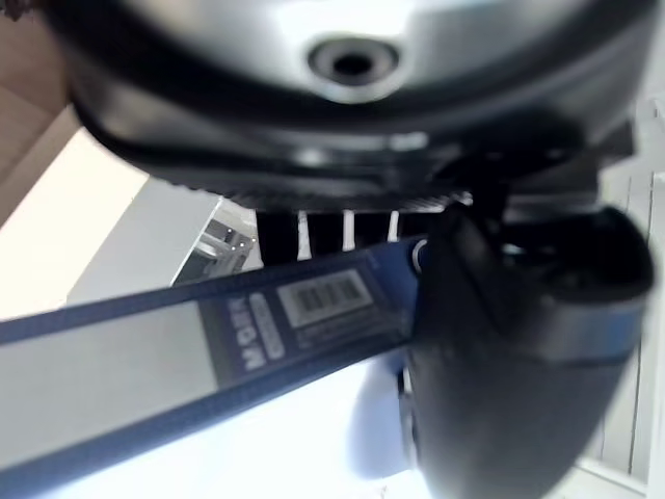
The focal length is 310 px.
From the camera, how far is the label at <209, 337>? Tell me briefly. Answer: That's 76 mm.
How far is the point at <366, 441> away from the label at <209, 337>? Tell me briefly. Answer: Estimated: 62 mm.
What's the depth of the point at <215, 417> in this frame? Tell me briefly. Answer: The camera is 67 mm from the point at <215, 417>.
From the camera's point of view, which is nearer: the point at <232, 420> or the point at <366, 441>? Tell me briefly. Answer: It's the point at <232, 420>.
